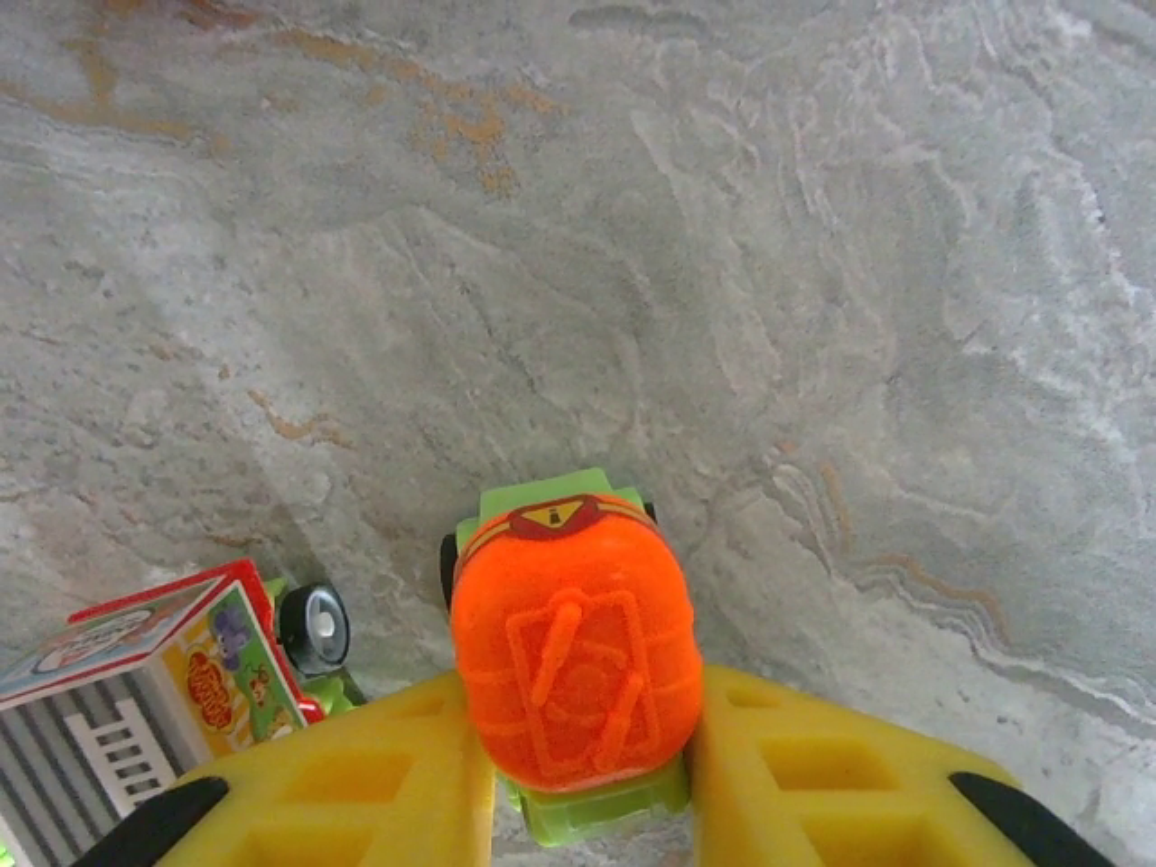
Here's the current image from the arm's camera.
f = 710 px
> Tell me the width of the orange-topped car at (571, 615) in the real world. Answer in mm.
Somewhere near 24 millimeters.
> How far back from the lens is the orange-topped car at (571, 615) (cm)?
7 centimeters from the camera.
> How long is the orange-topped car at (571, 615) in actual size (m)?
Roughly 0.04 meters.
